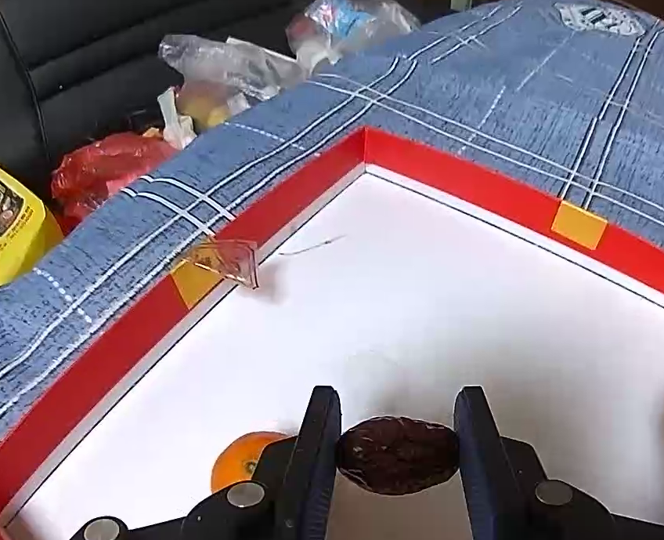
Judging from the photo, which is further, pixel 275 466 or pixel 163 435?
pixel 163 435

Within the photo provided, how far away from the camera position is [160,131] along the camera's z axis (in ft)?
2.582

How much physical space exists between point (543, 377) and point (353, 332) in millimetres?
78

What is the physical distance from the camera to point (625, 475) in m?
0.141

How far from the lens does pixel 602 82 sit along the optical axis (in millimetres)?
354

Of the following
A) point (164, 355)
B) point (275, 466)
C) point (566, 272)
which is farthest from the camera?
point (566, 272)

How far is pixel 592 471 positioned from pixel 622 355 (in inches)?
2.26

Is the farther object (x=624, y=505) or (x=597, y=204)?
(x=597, y=204)

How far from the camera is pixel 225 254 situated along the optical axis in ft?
0.619

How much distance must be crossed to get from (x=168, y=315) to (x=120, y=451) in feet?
0.187

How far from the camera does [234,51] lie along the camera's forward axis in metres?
0.758

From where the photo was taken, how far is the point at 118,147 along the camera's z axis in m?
0.651

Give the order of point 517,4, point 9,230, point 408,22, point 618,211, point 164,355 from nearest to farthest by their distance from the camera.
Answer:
point 164,355, point 618,211, point 517,4, point 9,230, point 408,22

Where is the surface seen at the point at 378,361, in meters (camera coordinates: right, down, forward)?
(0.018, 0.035, 0.183)

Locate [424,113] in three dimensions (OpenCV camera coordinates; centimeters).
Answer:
(6.0, -10.5, 30.6)

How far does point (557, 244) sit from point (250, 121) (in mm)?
204

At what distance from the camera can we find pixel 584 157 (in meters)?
0.276

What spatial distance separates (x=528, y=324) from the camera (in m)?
0.191

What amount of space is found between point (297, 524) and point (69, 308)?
0.547 ft

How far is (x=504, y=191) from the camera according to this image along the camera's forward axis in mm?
222

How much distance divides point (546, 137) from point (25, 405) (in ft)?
1.074

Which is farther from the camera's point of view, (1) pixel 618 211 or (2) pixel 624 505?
(1) pixel 618 211

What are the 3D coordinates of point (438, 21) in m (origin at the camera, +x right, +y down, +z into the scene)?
(0.101, -0.250, 0.428)
